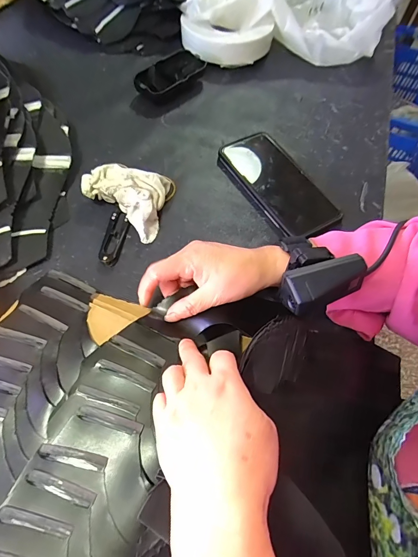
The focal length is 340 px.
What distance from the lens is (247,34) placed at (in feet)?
1.665

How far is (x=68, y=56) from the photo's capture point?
0.519 metres

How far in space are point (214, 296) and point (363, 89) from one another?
0.450 meters

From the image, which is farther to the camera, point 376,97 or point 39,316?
point 376,97

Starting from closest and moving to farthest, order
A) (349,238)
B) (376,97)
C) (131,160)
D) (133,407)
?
1. (133,407)
2. (349,238)
3. (131,160)
4. (376,97)

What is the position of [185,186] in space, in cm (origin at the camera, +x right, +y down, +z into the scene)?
(-2.8, -11.2, 40.7)

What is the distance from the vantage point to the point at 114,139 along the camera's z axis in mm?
440

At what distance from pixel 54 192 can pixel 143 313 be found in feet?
0.606

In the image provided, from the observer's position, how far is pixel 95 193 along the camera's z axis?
1.208 feet

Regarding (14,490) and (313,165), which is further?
(313,165)

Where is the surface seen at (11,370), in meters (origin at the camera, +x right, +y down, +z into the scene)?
(-0.161, 0.075, 0.273)

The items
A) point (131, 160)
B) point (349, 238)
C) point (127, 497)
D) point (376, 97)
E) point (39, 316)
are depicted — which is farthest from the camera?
point (376, 97)

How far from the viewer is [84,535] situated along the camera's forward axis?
8.78 inches

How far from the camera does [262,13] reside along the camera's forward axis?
506 mm

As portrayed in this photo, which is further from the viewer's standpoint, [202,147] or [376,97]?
[376,97]

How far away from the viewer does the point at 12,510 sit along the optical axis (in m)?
0.228

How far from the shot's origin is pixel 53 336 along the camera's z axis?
0.949ft

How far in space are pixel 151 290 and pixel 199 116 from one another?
30.7 cm

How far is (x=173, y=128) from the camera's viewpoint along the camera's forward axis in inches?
18.00

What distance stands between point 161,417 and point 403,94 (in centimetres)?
176.4

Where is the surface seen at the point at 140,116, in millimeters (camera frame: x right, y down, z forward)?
(-95, -224, 465)

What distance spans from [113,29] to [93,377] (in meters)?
0.535

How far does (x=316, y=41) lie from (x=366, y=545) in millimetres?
615
